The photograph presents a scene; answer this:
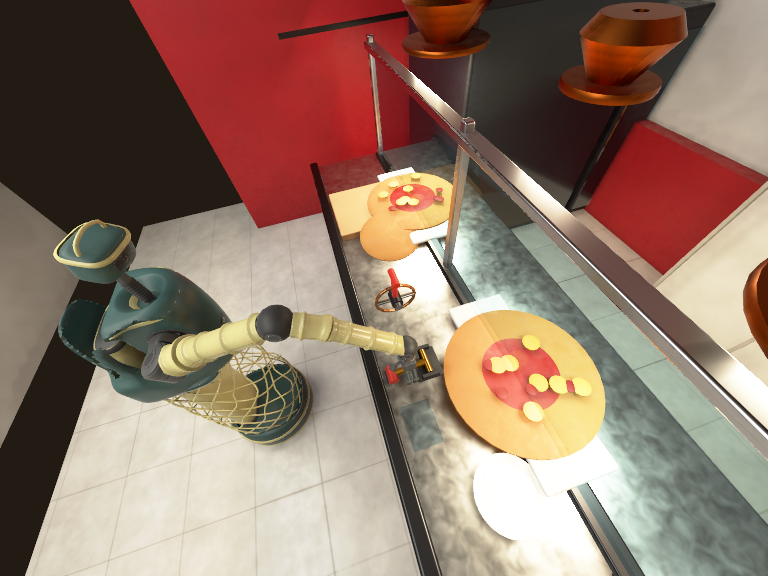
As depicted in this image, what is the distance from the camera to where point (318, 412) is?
2.185 metres

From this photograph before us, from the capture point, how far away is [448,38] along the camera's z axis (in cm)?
143.3

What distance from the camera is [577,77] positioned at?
0.917 metres

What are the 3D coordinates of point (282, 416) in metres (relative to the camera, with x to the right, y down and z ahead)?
(-0.703, 0.890, 1.977)

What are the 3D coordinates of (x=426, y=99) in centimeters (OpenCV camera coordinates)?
(19.1, -84.9, 128.5)

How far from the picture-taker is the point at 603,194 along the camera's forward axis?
3.018 metres

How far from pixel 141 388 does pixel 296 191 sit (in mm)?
2667

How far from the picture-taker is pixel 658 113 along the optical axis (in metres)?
2.465

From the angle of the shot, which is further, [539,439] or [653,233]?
[653,233]

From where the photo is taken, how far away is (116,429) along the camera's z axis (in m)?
2.231

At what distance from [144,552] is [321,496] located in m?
1.115

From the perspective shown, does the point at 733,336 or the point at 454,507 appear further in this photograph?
the point at 733,336

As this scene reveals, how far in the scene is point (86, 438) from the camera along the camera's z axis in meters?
2.208

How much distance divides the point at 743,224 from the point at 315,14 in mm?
3244

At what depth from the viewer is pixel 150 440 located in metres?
2.162

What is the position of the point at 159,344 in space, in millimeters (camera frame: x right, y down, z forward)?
(-811, 204, 1031)

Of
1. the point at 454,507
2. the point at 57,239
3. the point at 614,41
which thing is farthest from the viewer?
the point at 57,239

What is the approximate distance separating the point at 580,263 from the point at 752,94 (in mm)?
2676

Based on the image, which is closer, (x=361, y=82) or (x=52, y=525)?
(x=52, y=525)

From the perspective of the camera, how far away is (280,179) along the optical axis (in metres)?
3.174

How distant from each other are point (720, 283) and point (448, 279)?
71.44 inches

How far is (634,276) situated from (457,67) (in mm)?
1966

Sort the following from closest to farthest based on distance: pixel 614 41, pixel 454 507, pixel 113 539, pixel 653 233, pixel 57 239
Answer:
1. pixel 614 41
2. pixel 454 507
3. pixel 113 539
4. pixel 653 233
5. pixel 57 239
